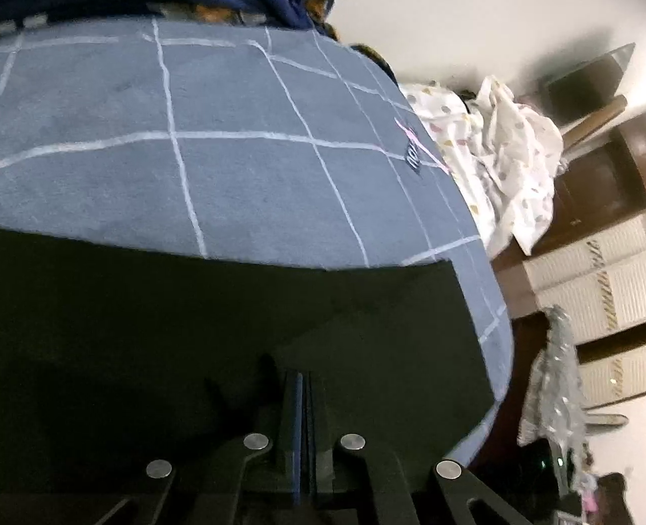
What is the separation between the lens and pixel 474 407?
252 mm

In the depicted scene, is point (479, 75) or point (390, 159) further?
point (479, 75)

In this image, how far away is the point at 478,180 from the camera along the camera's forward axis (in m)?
0.811

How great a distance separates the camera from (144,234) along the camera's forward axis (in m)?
0.135

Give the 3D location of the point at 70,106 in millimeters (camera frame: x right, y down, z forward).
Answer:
(-145, -100, 121)

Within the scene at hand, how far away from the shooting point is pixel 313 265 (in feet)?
0.666

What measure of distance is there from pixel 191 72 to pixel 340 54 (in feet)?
1.046

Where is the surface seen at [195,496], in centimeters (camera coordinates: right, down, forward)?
(-2.8, 5.2, 5.1)

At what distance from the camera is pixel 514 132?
777 millimetres

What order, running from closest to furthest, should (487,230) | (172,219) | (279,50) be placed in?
(172,219) < (279,50) < (487,230)

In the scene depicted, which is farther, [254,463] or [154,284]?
[154,284]

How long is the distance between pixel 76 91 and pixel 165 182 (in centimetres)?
9.7

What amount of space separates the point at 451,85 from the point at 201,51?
3.106ft

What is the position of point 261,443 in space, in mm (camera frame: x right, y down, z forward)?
(-16, 49, 73)

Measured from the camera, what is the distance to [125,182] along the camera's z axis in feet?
0.445

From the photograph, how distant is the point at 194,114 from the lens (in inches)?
7.10

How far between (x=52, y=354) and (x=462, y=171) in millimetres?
858

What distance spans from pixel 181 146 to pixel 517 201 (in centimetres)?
89.6

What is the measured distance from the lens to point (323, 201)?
23.4 cm

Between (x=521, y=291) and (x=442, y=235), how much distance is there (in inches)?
144.23

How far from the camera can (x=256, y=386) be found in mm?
132

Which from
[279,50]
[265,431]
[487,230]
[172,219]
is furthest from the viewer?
[487,230]

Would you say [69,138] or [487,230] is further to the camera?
[487,230]
